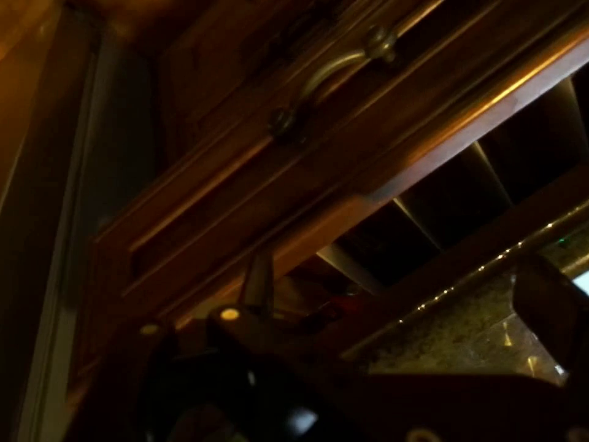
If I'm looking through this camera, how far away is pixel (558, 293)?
It's about 13.0 centimeters away.
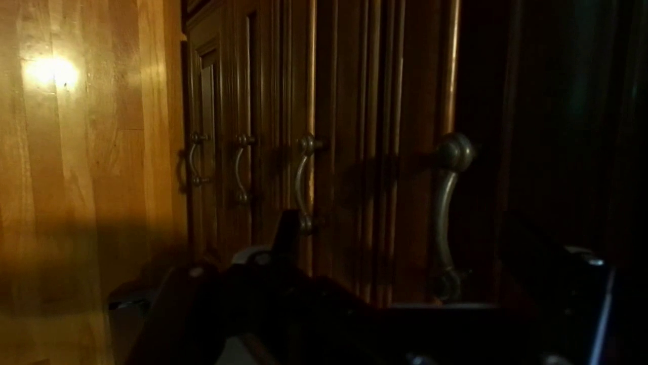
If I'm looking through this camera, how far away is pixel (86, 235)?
It's about 79.1 centimeters away.
